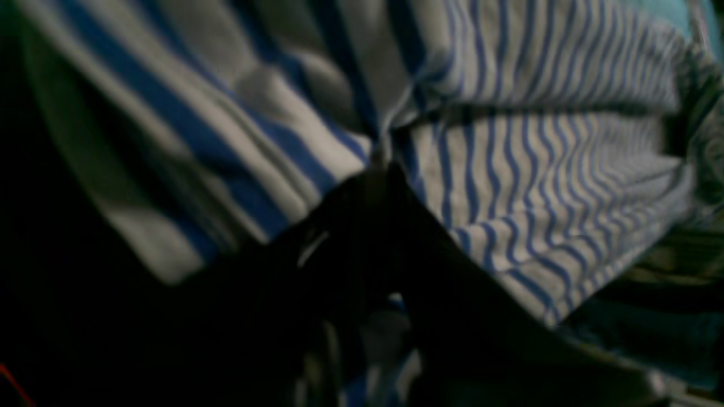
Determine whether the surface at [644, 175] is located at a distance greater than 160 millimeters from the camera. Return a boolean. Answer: true
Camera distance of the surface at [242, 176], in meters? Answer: 0.081 meters
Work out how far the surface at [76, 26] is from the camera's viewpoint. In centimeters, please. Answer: 6.6 centimeters
